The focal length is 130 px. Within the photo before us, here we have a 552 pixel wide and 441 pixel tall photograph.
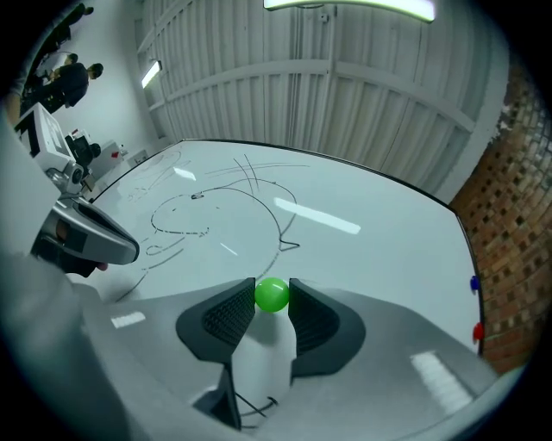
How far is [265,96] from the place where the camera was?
1208 millimetres

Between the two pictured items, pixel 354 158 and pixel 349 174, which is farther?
pixel 354 158

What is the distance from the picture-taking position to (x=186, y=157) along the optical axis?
39.0cm

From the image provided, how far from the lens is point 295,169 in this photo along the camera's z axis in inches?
11.14

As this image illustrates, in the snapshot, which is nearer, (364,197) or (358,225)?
(358,225)

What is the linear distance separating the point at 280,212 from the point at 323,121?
1.468m

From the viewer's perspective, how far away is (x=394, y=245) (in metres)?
0.147

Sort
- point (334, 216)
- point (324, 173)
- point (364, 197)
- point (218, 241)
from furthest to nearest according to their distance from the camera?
point (324, 173), point (364, 197), point (334, 216), point (218, 241)

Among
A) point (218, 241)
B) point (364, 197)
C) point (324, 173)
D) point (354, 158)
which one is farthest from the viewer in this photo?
point (354, 158)

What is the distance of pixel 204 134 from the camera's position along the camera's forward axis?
211.4cm

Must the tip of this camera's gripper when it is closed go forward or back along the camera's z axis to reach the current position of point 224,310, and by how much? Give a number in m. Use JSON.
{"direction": "back", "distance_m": 0.043}

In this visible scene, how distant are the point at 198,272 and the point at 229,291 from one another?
0.083 meters

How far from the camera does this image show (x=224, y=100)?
145.5 cm

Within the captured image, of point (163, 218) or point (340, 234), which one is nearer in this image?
point (340, 234)

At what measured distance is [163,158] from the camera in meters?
0.431

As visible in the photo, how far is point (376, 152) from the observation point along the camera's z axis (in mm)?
1073

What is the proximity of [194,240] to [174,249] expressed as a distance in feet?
0.106

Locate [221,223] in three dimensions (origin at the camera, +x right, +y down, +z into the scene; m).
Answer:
(-0.078, 0.010, 0.184)

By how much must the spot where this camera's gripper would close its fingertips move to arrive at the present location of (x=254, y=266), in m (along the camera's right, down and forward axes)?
(-0.016, 0.004, 0.035)

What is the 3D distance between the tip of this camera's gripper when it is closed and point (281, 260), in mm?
43

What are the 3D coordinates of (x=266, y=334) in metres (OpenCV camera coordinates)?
(-0.006, 0.108, 0.095)

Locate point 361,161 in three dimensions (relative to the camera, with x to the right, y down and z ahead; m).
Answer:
(0.967, -0.608, 1.220)

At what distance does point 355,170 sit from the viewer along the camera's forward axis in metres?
0.285

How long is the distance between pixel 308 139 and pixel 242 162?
1391 millimetres

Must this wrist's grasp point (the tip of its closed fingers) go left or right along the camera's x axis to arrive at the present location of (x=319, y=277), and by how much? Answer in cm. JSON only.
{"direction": "right", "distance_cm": 5.6}

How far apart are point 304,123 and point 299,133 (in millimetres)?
134

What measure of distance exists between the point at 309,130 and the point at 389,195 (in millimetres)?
1428
